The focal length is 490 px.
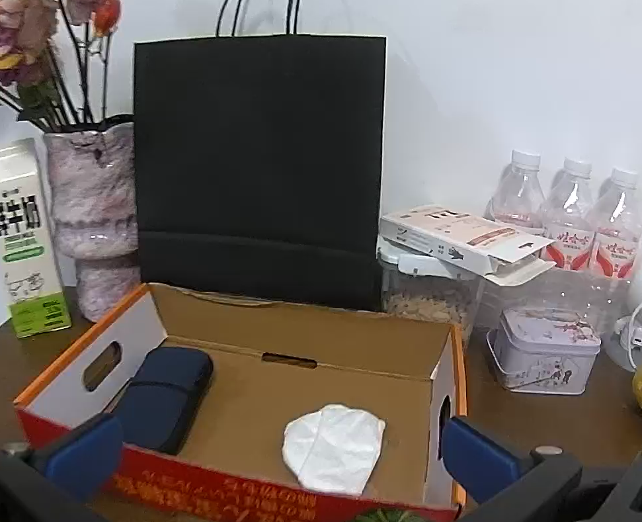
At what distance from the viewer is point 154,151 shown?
46.3 centimetres

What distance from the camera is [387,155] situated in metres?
0.540

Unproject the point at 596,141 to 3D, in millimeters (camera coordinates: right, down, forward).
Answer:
(313, -140, 485)

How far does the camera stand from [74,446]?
91 millimetres

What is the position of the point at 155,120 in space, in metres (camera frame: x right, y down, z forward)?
(-0.160, -0.141, 0.451)

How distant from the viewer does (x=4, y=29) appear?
32.8 cm

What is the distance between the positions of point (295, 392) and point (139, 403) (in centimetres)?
14.9

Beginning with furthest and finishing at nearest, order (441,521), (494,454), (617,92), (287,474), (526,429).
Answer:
(617,92), (526,429), (287,474), (441,521), (494,454)

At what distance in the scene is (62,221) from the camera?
48.8cm

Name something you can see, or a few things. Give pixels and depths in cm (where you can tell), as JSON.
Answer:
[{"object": "case", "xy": [170, 395], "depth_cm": 39.4}, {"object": "tin", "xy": [544, 358], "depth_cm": 44.7}, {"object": "box", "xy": [448, 375]}, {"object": "white wad", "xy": [334, 444], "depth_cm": 37.5}]

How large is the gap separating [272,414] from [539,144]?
0.402m

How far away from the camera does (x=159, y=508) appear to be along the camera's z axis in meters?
0.310

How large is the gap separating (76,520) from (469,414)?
0.429 m

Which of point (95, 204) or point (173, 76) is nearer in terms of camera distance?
point (173, 76)

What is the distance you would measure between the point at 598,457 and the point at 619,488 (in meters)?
0.392

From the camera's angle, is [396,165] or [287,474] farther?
[396,165]

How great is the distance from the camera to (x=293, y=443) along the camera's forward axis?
37.1 centimetres

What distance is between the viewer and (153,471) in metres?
0.288
